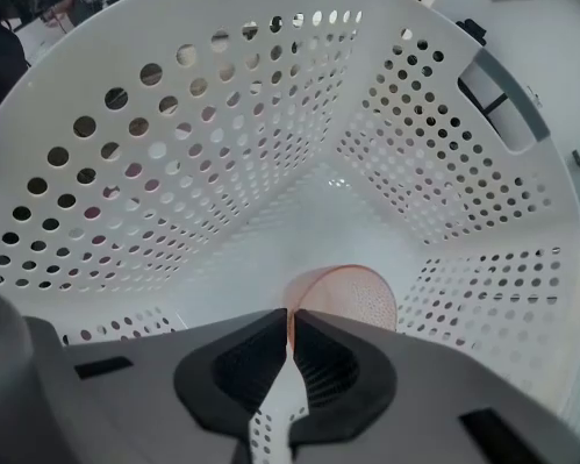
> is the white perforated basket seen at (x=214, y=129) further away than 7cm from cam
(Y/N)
Y
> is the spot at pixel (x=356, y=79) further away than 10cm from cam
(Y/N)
Y
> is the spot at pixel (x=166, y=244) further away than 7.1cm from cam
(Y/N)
Y
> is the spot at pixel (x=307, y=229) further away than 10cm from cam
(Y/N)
Y
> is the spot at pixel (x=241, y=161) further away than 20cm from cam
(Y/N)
N
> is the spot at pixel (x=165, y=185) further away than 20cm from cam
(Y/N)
N
